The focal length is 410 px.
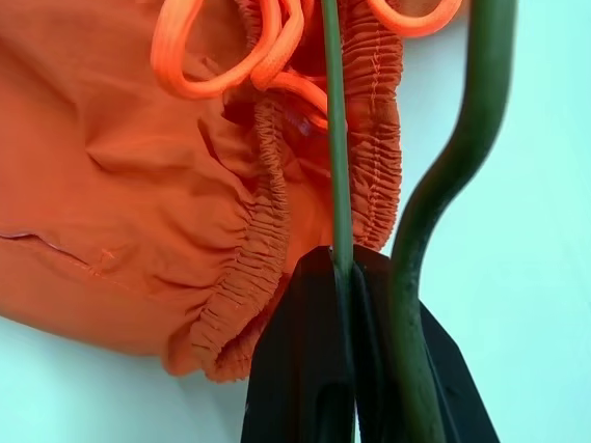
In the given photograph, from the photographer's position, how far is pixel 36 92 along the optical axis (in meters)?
0.126

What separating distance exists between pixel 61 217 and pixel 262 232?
2.27 inches

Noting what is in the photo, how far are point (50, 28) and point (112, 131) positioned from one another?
0.037 metres

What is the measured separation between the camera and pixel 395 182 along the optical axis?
0.360ft

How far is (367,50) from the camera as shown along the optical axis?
0.107 m

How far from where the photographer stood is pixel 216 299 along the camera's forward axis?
11.1 cm

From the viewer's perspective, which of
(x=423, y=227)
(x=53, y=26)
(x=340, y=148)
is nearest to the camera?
(x=423, y=227)

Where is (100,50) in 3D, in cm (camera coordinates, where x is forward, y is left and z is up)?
(13.1, 6.3, 5.5)

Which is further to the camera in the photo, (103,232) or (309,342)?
(103,232)

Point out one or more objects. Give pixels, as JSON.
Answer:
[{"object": "hanger", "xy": [336, 126]}]

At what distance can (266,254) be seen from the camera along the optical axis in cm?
11.4

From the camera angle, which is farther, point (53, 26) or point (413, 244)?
point (53, 26)

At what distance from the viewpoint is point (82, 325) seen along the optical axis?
0.111m

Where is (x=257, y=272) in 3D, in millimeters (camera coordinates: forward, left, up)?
(112, 10, -14)

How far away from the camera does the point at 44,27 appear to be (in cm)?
12.5

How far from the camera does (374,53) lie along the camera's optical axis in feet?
0.350

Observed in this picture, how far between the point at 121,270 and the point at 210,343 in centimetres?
3.4
